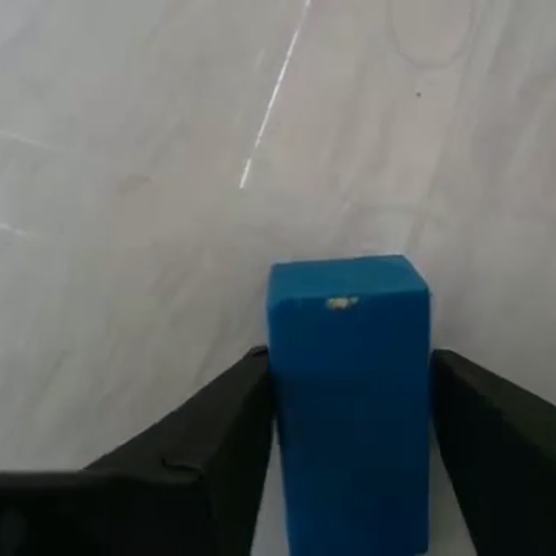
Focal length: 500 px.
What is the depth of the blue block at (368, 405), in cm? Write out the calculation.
Physical size ≈ 2.8 cm
Edge pixels: (277, 405), (430, 405)
Apparent size = 430 − 277 = 153 px
Distance from the camera = focal length × physical size / apparent size = 500 × 2.8 / 153 = 9.2 cm
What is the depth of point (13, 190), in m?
0.11
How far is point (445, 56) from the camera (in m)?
0.11
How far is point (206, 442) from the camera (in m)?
0.07
